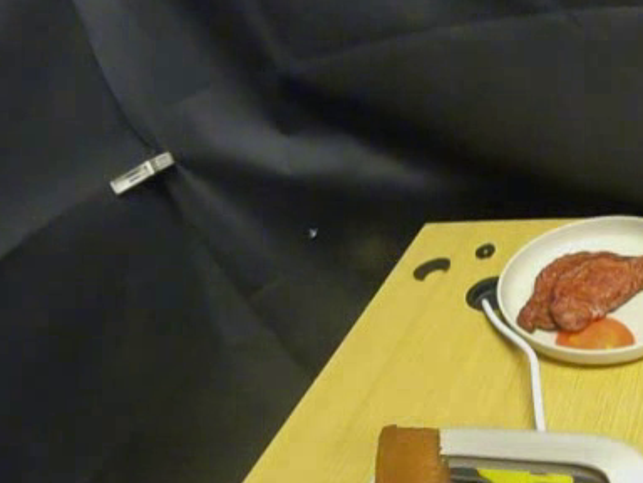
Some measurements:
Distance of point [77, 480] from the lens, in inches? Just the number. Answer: 23.7
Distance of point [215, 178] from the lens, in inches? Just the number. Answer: 31.3
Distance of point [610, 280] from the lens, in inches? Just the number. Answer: 16.9
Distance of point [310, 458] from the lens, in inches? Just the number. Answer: 16.7
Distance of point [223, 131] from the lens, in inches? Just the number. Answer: 29.7
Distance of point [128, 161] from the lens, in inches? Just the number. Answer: 29.4
